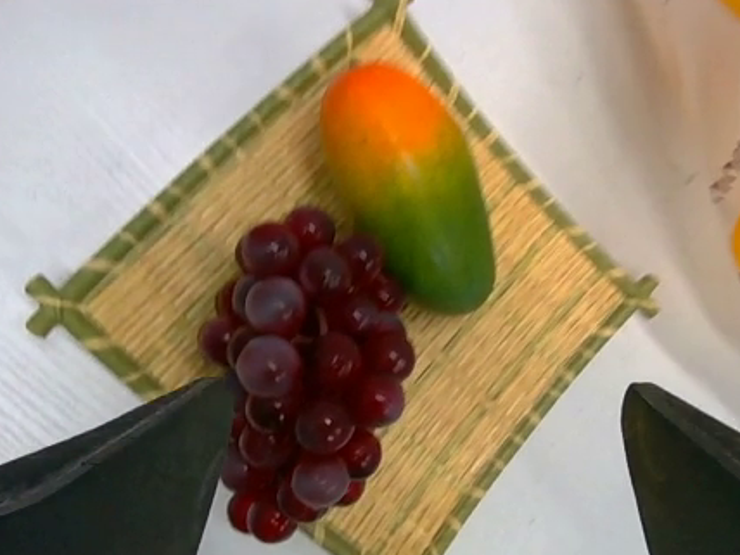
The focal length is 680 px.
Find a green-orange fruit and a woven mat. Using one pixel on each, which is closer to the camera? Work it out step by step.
Green-orange fruit: pixel (407, 187), depth ≈ 27.6 cm
Woven mat: pixel (510, 360), depth ≈ 35.8 cm
Depths: 27.6 < 35.8
Closer to the camera: green-orange fruit
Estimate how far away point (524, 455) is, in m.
0.366
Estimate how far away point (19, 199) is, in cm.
27.6
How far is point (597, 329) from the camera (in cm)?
36.8
